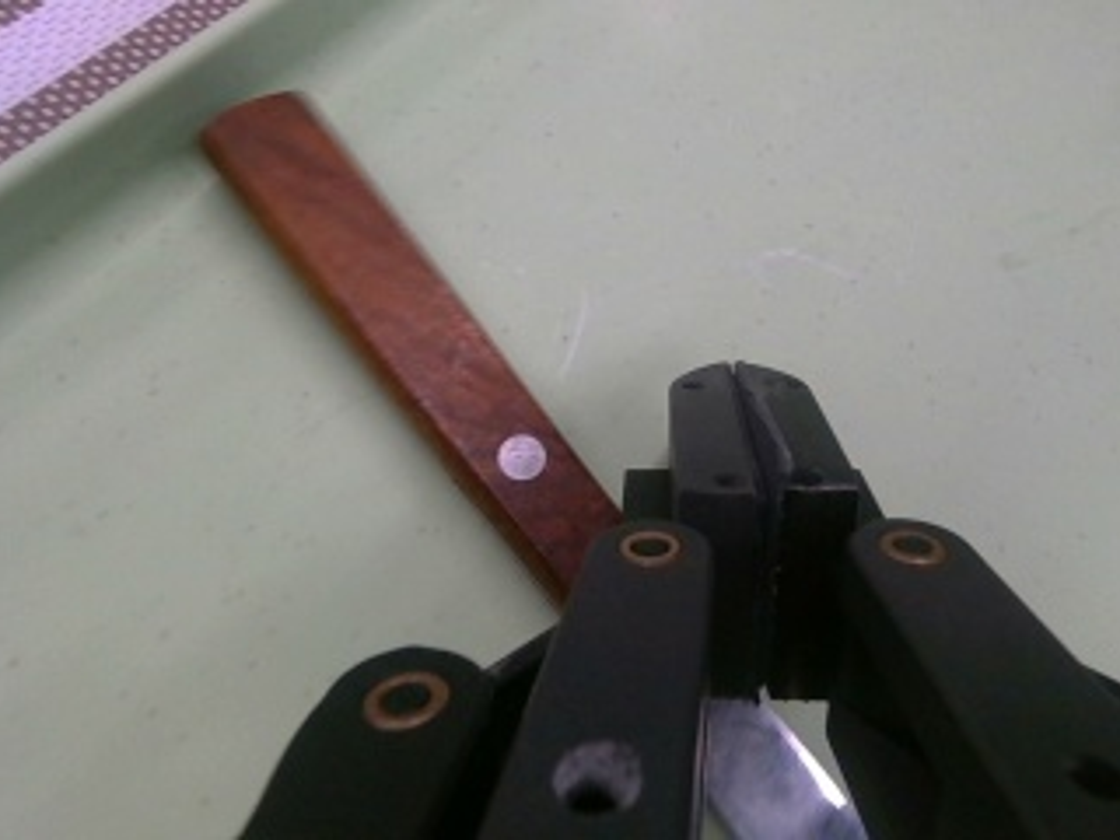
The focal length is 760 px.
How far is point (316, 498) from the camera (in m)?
0.098
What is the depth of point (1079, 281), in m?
0.147
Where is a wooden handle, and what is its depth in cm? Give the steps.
Location: (295, 180)
Endpoints: (378, 367), (459, 305)
Apparent size = sqrt((459 - 378)^2 + (367 - 305)^2) = 102 px
Real size ≈ 1.4 cm
Depth = focal length * real size / apparent size = 760 * 1.4 / 102 = 10.4 cm
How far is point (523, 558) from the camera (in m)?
0.102
